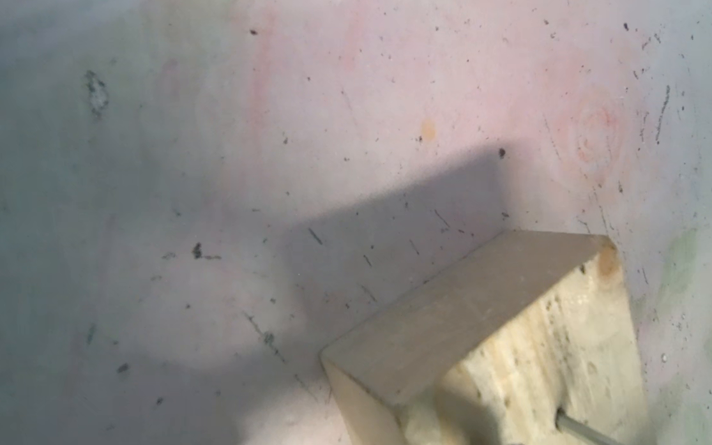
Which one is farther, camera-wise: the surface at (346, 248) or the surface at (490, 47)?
the surface at (490, 47)

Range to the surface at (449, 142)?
13.1 cm

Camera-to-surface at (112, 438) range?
9.4 cm

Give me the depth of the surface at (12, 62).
8.4 cm

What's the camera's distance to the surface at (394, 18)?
12.0 cm

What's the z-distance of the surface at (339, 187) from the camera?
11.4 cm

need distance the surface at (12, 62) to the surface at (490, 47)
12.3 cm

